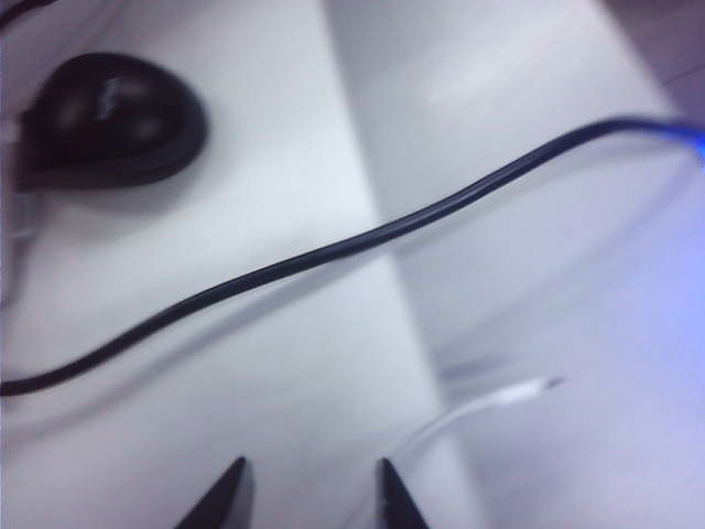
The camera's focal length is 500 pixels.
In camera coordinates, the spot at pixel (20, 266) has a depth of twenty-five centimetres.
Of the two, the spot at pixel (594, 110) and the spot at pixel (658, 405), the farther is the spot at pixel (594, 110).
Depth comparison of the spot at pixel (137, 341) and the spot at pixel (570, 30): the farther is the spot at pixel (570, 30).
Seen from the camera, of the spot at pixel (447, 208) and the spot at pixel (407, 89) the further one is the spot at pixel (407, 89).
